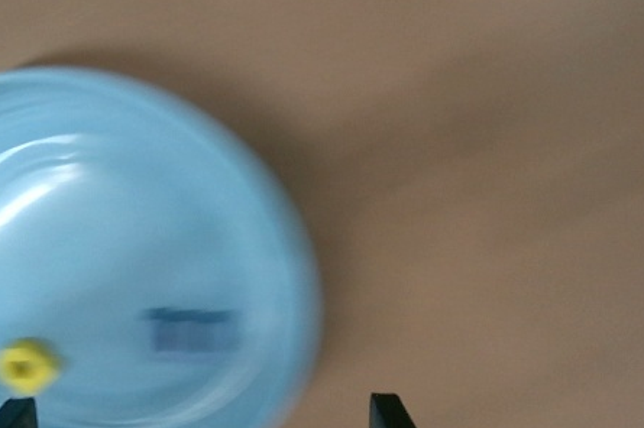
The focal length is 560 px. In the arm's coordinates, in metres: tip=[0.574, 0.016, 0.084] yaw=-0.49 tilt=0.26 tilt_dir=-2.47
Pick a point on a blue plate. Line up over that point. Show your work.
Blue plate: pixel (65, 208)
Spot straight below the gripper: (237, 277)
Error right in the picture ≈ -0.074 m
Error up in the picture ≈ 0.030 m
Picture right, in the arm's axes = (cos(yaw), sin(yaw)) = (cos(-0.49), sin(-0.49)) = (0.882, -0.471)
Picture up, in the arm's axes = (-sin(yaw), cos(yaw)) = (0.471, 0.882)
Move = error right × picture right + error up × picture up = -0.074 × (0.882, -0.471) + 0.030 × (0.471, 0.882) = (-0.051, 0.061) m
New position = tip + move = (0.574, 0.016) + (-0.051, 0.061) = (0.523, 0.077) m
Distance to move = √((-0.051)² + 0.061²) = 0.080 m
Lined up to begin with (within 0.02 m)? 0.080 ≥ 0.02, so no
